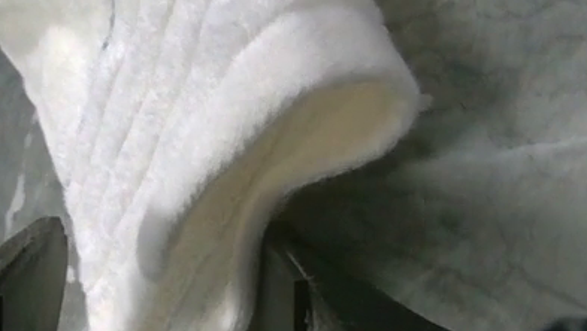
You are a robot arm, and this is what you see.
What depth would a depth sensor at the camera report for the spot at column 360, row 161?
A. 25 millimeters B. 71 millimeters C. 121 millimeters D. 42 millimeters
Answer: C
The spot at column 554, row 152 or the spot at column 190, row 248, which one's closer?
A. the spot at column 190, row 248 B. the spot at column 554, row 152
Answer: B
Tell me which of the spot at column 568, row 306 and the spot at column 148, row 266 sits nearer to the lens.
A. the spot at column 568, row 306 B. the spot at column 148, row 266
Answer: A
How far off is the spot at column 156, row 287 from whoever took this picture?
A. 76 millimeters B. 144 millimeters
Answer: B
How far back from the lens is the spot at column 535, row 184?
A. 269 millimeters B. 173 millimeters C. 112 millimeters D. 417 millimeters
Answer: C
